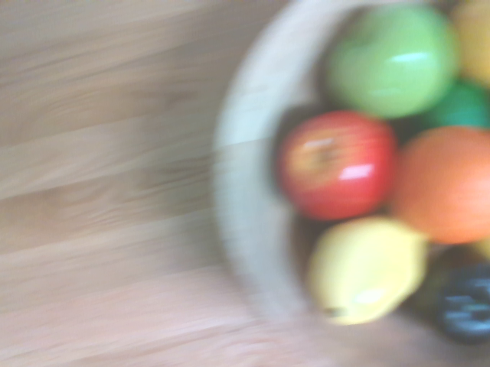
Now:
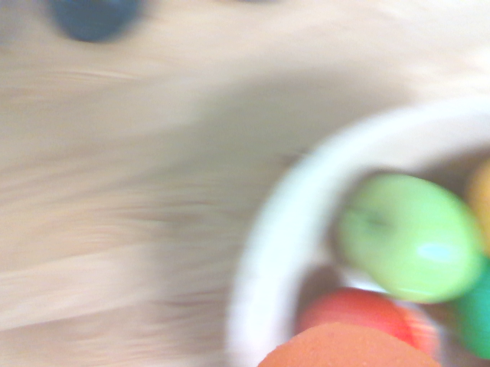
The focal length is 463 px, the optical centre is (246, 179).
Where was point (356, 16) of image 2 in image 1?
out of view
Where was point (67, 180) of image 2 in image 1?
[65, 55]
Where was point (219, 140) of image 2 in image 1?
[212, 16]
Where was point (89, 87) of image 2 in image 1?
out of view
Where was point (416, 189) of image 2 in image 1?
[400, 17]
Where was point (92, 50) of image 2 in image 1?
out of view
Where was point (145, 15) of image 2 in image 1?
out of view
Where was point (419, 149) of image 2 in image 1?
out of view
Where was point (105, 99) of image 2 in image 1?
out of view
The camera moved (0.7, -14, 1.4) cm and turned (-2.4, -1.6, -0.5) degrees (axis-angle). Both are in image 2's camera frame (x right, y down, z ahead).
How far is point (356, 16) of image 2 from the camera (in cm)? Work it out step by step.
Same point in image 1: out of view, so can't triangulate
Depth by eye ≈ 43.2 cm
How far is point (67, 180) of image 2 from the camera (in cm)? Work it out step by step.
Same point in image 1: (65, 55)
Lens distortion: small
Corrected for the turn = (65, 55) rotated by (2.4, 1.6, 0.5) degrees = (79, 34)
Parallax in y = 34 - 180 = -146 px
Pixels from centre = 34 - 179 = -145 px
Depth = (focal length * move down - pixels from centre * move ahead) / parallax = (463 * (-14) - (-145) * 1.4) / (-146) = (-6482 - (-203)) / (-146) = -6279 / (-146) = 43.0 cm
